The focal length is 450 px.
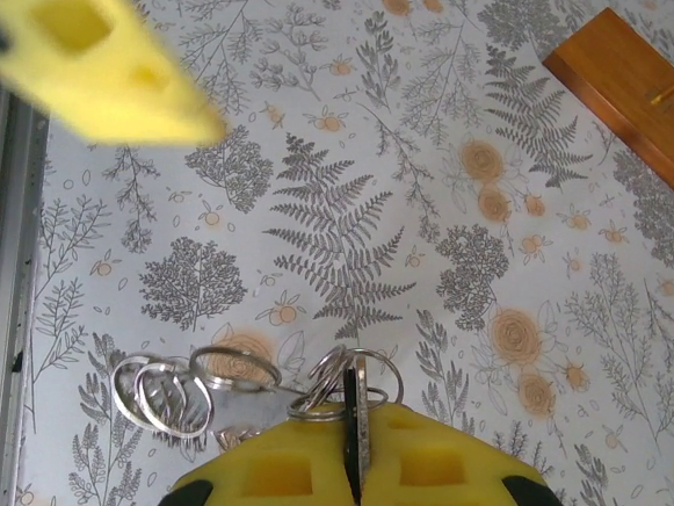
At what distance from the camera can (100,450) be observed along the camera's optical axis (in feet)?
0.795

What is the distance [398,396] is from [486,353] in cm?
7.3

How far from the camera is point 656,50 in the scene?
1.520 ft

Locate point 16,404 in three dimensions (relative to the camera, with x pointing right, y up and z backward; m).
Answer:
(-0.175, -0.083, -0.249)

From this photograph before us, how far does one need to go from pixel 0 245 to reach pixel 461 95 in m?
0.362

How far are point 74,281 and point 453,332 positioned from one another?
24.3 centimetres

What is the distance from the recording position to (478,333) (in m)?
0.318

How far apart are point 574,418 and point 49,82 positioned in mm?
351

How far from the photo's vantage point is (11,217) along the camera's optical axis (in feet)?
0.915

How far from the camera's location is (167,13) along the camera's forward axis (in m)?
0.356

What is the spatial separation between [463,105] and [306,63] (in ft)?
0.460

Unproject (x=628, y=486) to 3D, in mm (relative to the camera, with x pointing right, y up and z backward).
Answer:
(201, -161, -303)

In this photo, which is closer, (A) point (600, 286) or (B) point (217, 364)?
(B) point (217, 364)

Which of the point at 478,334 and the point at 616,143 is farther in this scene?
the point at 616,143

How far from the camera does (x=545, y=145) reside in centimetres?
40.1

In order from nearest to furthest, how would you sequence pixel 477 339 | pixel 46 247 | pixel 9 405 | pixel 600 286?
pixel 9 405, pixel 46 247, pixel 477 339, pixel 600 286

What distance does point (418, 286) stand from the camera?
0.321 m

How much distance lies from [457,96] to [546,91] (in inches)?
4.01

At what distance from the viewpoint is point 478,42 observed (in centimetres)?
42.9

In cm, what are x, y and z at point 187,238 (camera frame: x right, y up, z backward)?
(-9.6, 0.9, -29.5)

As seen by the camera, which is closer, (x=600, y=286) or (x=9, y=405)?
(x=9, y=405)

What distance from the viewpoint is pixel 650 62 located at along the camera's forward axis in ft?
1.489

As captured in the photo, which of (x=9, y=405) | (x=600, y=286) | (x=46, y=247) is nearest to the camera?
(x=9, y=405)
